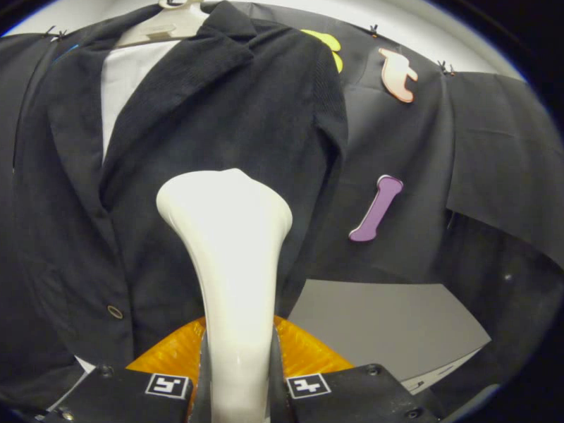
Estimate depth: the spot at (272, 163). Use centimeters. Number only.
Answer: 20
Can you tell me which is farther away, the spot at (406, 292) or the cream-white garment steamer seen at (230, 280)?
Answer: spot at (406, 292)
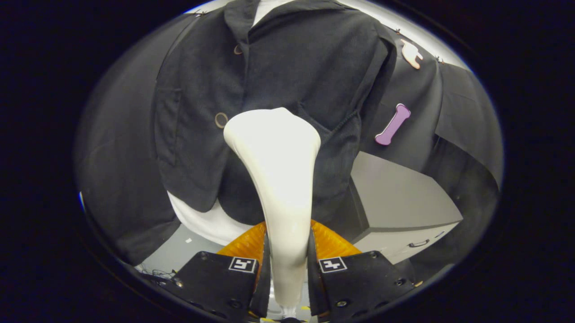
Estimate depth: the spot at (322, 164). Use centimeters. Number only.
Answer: 20
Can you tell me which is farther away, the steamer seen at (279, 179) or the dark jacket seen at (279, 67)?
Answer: dark jacket
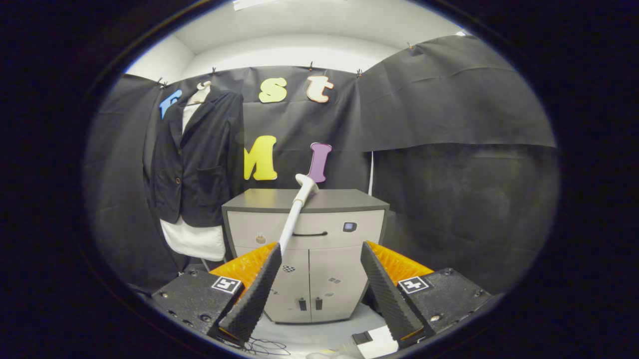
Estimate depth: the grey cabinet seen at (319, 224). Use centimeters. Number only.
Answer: 51
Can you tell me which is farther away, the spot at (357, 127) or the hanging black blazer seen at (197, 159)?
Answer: spot at (357, 127)
